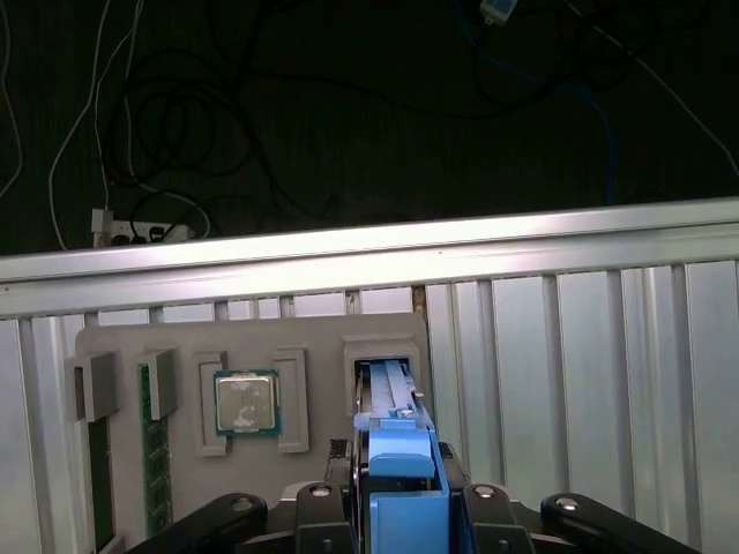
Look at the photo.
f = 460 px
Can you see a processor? Yes
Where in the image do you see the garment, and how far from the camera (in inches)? I can't see the garment here.
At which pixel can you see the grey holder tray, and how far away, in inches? (323, 334), 10.6 inches
